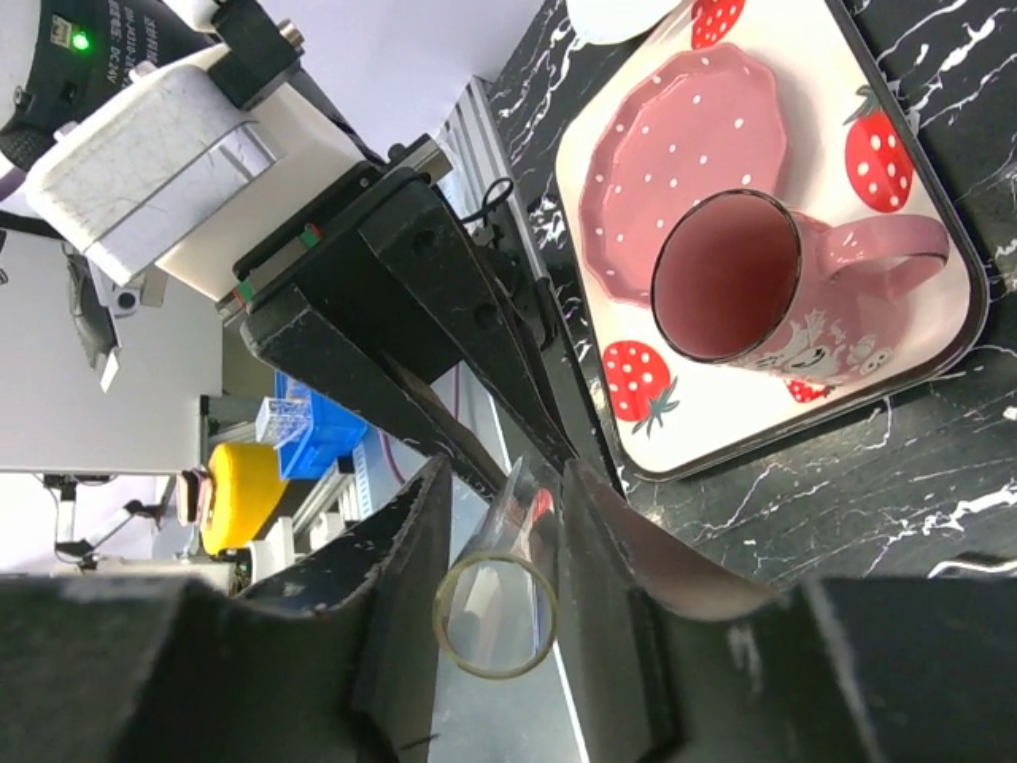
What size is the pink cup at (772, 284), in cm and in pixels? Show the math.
Physical size ≈ 13.4 cm
Opposite edges: (655, 267), (907, 305)
Size in pixels = √((907 − 655)² + (305 − 267)²) = 255 px
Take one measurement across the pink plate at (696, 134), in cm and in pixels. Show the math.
Physical size ≈ 19.4 cm
Opposite edges: (581, 248), (775, 81)
Size in pixels = √((775 − 581)² + (248 − 81)²) = 256 px
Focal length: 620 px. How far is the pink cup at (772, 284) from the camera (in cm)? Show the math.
Depth = focal length × physical size / size in pixels = 620 × 13.4 / 255 = 32.6 cm
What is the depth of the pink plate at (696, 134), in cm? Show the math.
Depth = focal length × physical size / size in pixels = 620 × 19.4 / 256 = 47.0 cm
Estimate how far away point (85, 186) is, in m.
0.114
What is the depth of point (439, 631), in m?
0.103
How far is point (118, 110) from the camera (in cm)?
11.2
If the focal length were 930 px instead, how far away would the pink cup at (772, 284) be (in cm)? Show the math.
Depth = focal length × physical size / size in pixels = 930 × 13.4 / 255 = 48.9 cm
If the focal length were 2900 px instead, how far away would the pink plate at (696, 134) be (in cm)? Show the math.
Depth = focal length × physical size / size in pixels = 2900 × 19.4 / 256 = 219.8 cm
